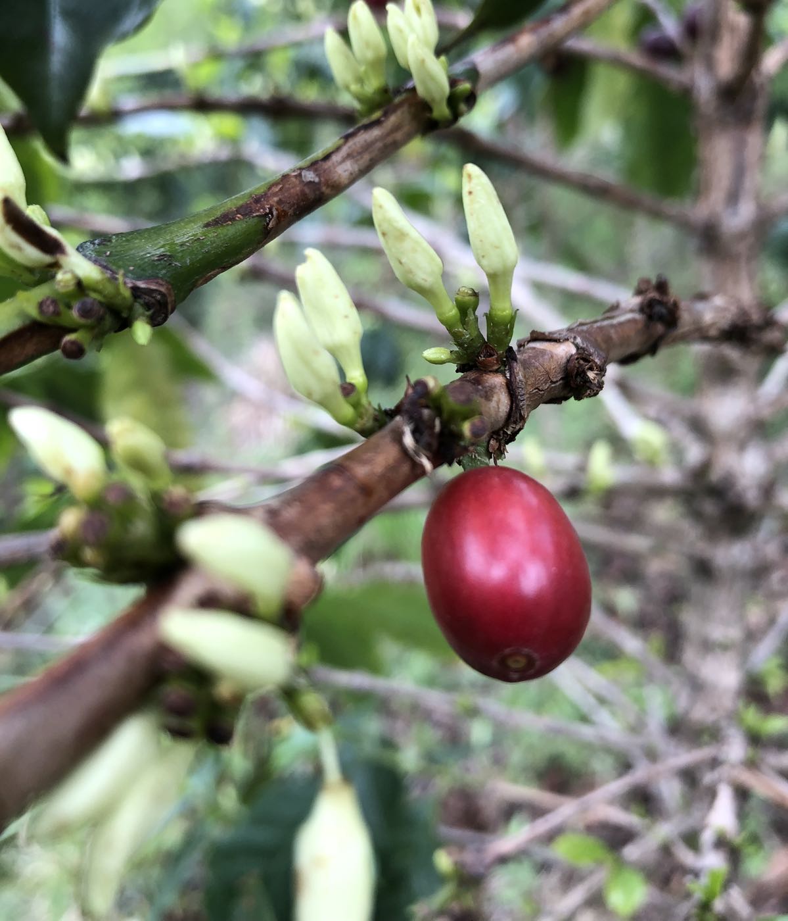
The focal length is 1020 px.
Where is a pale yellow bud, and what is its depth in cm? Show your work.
Pixel: (332, 315)
Opposite edges: (305, 250), (363, 393)
Span in the image = √((363 - 305)² + (393 - 250)²) = 154 px
True span ≈ 1.2 cm
Distance = focal length × true span / span in the image = 1020 × 1.2 / 154 = 7.9 cm
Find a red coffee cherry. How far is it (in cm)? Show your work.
Pixel: (505, 573)
Opposite edges: (475, 471), (535, 677)
Span in the image = √((535 - 475)² + (677 - 471)²) = 215 px
True span ≈ 1.6 cm
Distance = focal length × true span / span in the image = 1020 × 1.6 / 215 = 7.6 cm
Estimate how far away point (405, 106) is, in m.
0.096
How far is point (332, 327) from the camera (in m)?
0.078
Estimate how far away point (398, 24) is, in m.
0.094
